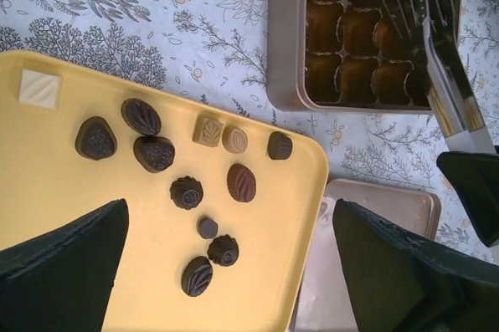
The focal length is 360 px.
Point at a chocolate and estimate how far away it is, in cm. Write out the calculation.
Pixel: (96, 143)
Edge pixels: (84, 121), (103, 158)
Apparent size = √((103 - 84)² + (158 - 121)²) = 42 px
Actual size ≈ 3.1 cm
Distance = focal length × actual size / apparent size = 360 × 3.1 / 42 = 26.6 cm
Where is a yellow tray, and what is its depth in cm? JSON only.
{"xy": [23, 185], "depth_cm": 26.9}
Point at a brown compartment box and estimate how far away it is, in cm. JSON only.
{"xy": [338, 64], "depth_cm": 32.0}
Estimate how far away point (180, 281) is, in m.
0.33
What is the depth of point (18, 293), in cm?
7.3
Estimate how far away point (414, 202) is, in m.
0.44
